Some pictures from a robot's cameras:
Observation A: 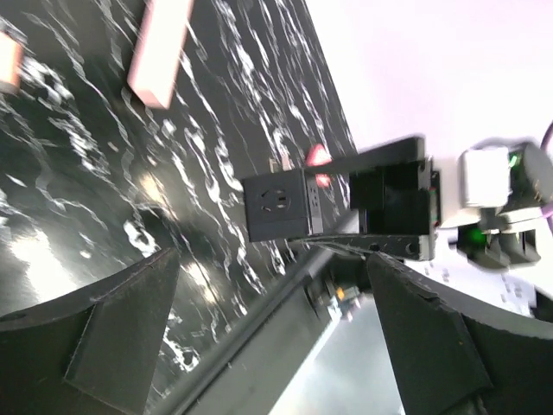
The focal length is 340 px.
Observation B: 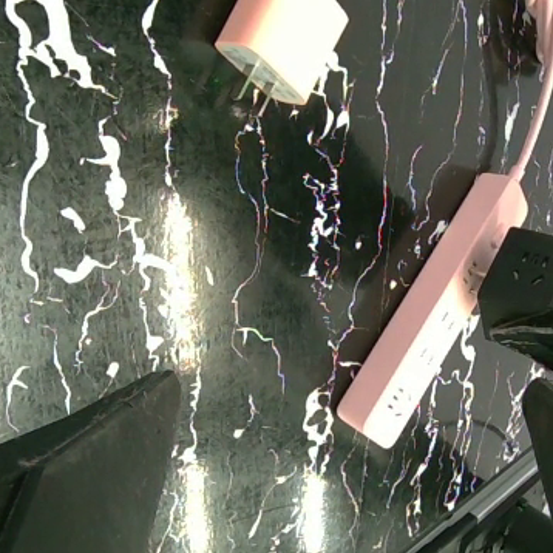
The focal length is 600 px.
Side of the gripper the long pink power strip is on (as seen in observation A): left
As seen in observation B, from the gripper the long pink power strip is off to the right.
